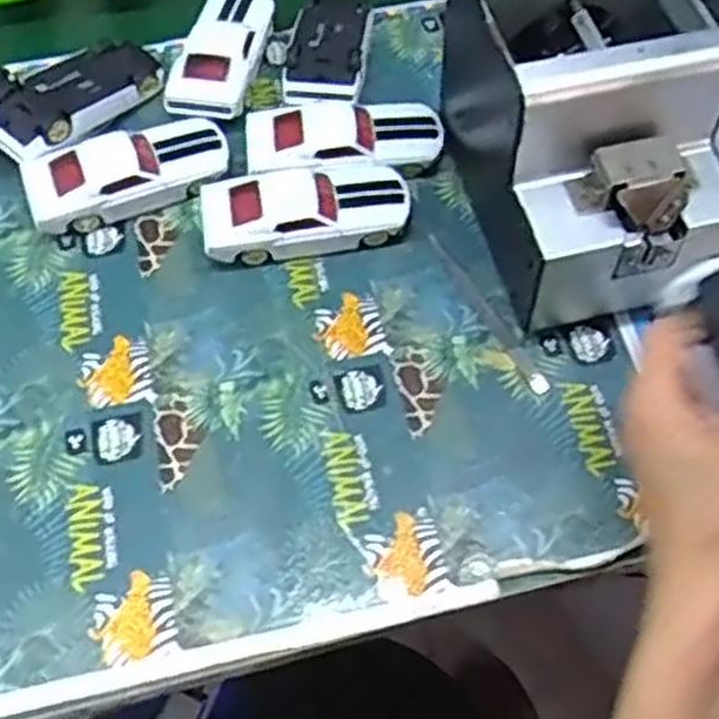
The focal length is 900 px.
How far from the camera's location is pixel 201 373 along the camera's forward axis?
21.19 inches

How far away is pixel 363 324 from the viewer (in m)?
0.551

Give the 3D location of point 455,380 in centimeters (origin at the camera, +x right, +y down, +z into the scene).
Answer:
(5.6, 1.2, 52.9)

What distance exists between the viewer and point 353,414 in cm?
52.0

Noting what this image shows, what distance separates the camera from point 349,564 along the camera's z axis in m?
0.479

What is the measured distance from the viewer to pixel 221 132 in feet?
1.977

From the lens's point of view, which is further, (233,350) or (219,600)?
(233,350)

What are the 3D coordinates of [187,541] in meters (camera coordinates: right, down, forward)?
(-0.091, 0.096, 0.488)

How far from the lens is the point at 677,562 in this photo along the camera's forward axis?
37.4cm

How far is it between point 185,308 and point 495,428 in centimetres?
20.3

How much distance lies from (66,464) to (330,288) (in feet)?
0.606

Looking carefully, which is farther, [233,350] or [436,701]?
[436,701]

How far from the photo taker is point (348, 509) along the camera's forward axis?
1.619 ft

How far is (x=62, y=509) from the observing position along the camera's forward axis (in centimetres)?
49.9

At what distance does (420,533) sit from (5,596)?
0.709 feet

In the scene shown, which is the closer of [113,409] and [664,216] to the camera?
[664,216]

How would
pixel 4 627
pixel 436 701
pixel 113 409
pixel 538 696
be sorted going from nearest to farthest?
pixel 4 627 → pixel 113 409 → pixel 436 701 → pixel 538 696

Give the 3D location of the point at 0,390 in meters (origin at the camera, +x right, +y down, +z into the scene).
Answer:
(-0.209, 0.018, 0.534)

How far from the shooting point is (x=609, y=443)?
1.657ft

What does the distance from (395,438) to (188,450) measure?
11.6 cm

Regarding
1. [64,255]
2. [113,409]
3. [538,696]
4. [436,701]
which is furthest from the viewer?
[538,696]

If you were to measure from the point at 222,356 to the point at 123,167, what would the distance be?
14.1cm

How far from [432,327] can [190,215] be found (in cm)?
18.1
